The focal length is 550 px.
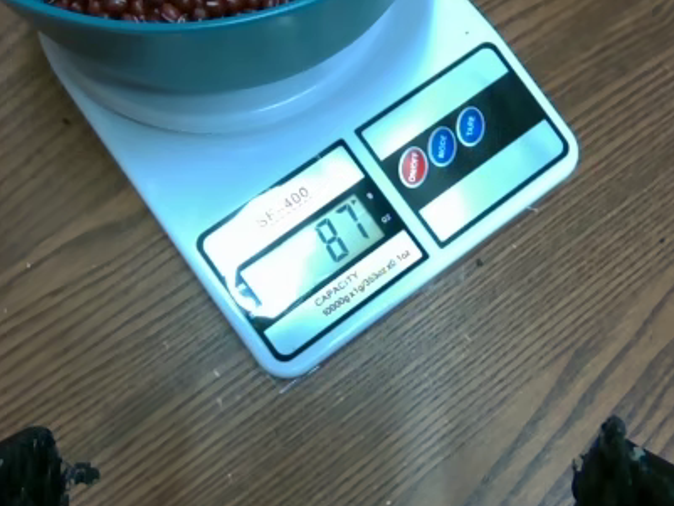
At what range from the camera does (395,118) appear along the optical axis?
0.694 feet

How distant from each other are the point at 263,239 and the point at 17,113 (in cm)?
12.5

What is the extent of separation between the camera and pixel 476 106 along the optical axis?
0.216m

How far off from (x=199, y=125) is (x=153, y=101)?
0.057 feet

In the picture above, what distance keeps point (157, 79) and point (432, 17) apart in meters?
0.114

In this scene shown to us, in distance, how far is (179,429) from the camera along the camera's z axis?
0.202m

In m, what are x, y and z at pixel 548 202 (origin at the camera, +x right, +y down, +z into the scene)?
(0.088, -0.021, 0.228)

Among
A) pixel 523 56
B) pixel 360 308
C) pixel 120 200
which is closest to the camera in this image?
pixel 360 308

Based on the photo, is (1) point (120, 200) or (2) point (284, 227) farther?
(1) point (120, 200)

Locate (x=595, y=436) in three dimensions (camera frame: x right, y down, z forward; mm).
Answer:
(99, 70, 206)

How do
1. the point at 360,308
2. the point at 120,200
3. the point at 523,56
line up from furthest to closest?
the point at 523,56, the point at 120,200, the point at 360,308

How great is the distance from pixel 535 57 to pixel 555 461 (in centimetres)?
17.0

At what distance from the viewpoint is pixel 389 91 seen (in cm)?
21.3

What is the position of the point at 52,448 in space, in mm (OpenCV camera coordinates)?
(-50, 35, 95)

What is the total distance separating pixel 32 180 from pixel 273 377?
0.420 ft

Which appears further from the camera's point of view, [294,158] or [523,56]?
[523,56]

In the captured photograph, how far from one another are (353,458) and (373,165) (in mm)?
110

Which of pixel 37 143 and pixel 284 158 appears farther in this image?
pixel 37 143

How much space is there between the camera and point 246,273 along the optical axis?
19.8 centimetres

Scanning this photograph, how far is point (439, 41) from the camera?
8.60 inches

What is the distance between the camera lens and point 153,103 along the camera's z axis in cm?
19.6

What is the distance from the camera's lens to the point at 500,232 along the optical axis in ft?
0.735

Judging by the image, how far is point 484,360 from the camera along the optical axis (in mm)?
212
